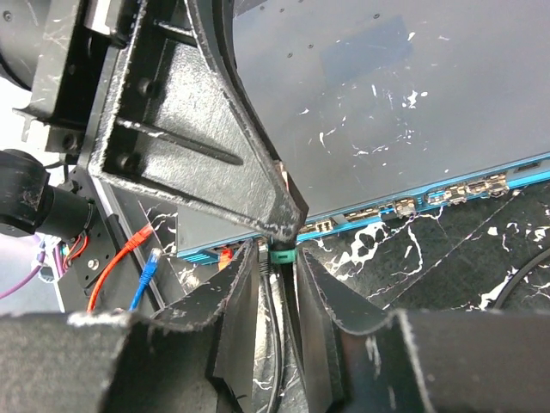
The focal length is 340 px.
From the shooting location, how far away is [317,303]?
84 mm

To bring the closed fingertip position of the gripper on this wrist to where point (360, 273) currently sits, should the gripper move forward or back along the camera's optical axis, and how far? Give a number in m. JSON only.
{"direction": "forward", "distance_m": 0.145}

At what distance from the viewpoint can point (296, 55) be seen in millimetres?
349

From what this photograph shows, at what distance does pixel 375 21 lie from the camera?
32.0cm

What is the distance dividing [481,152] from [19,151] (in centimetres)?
46.7

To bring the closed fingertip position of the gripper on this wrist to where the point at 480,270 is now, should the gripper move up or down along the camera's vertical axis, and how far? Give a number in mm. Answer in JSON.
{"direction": "down", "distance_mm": 27}

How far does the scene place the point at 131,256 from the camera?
0.419m

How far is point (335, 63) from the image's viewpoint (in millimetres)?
324

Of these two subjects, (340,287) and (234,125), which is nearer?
(340,287)

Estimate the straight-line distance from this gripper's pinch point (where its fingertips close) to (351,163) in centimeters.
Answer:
15.9

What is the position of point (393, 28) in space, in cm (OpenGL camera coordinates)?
(10.6, 16.7, -30.8)

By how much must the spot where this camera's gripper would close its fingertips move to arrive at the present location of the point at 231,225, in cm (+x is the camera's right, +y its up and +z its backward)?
(-4.2, 0.5, -16.6)

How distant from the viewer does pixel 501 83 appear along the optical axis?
0.819 feet

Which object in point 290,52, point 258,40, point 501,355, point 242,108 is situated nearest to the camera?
point 501,355

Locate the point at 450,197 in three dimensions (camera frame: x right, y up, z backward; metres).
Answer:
(0.137, 0.010, -0.265)

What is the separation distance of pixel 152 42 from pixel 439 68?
0.244 m

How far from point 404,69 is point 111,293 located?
1.333ft

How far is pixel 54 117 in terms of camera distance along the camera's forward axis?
0.377ft

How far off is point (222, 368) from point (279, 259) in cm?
7.6

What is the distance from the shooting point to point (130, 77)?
0.384 feet

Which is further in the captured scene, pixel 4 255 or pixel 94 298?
pixel 4 255

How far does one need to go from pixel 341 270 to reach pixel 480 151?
5.71 inches

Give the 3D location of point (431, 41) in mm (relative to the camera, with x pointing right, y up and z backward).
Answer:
(132, 145, -287)

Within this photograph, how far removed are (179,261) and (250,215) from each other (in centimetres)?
27.8

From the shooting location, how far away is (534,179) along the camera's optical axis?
0.253 m

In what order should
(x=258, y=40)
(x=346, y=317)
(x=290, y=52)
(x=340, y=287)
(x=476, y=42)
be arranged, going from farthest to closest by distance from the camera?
1. (x=258, y=40)
2. (x=290, y=52)
3. (x=476, y=42)
4. (x=340, y=287)
5. (x=346, y=317)
